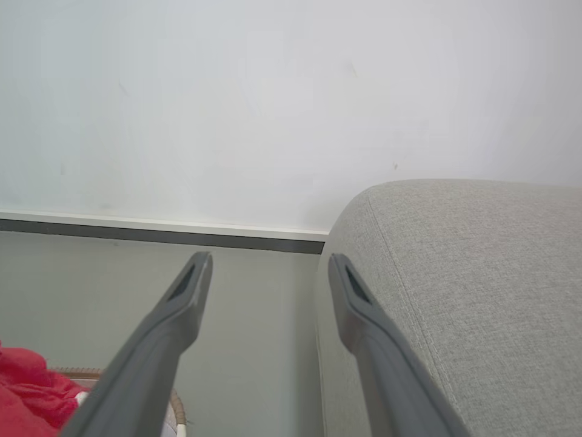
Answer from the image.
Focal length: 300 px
Q: What depth does the camera see the point at <329, 343> at, in cm?
A: Around 34.8 centimeters
Q: Assess if the seat seen at <493, 274> is at a larger distance from the camera than the point at <370, 130>. (yes/no)
A: No
Q: Of the point at <440, 113> and the point at <405, 195>, which sits deeper in the scene?
A: The point at <440, 113>
Q: From where this photo was taken, how far away is the point at <564, 283>, in cm?
A: Around 22.6 centimeters
Q: What's the range from the camera to the point at <362, 232>, in cm?
A: Around 35.4 centimeters
